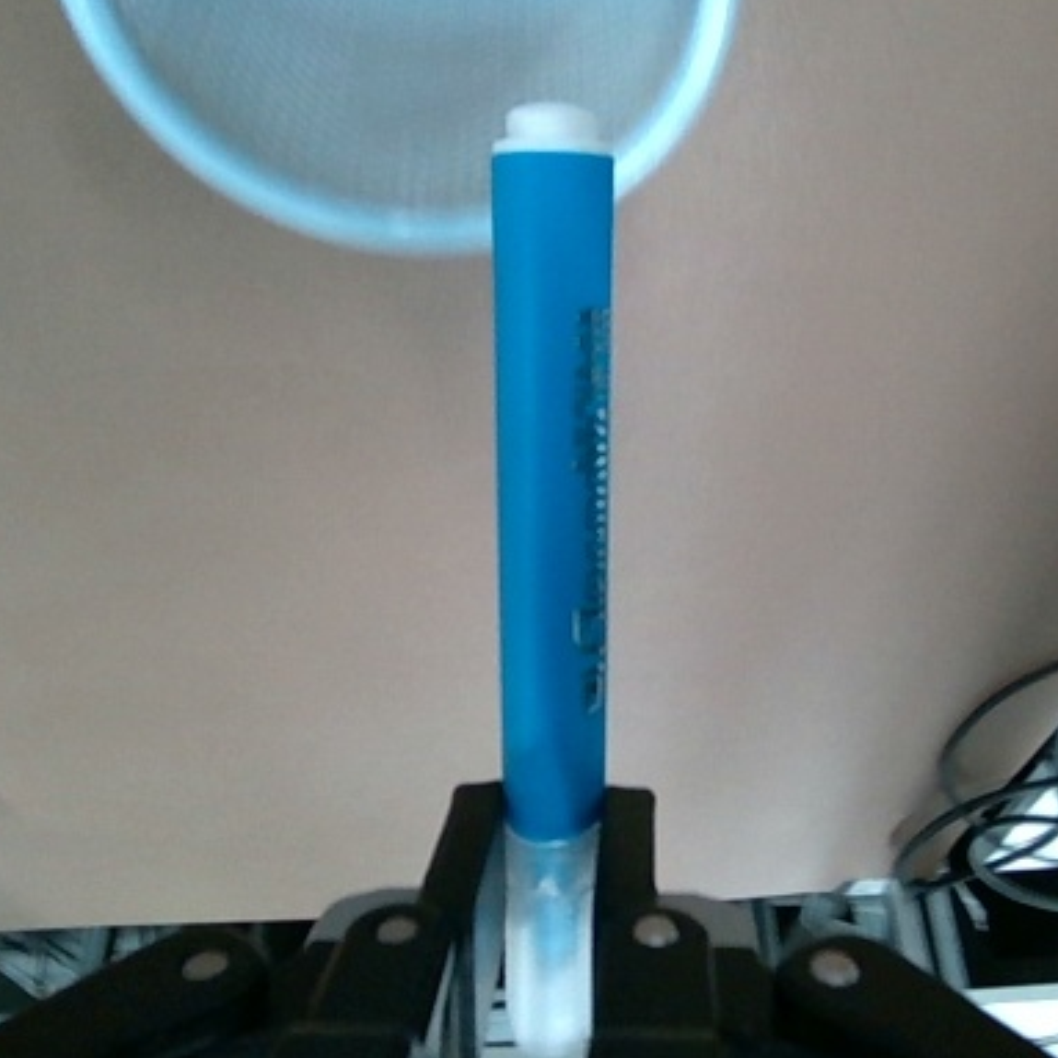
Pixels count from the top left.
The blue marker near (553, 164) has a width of 0.013 m.
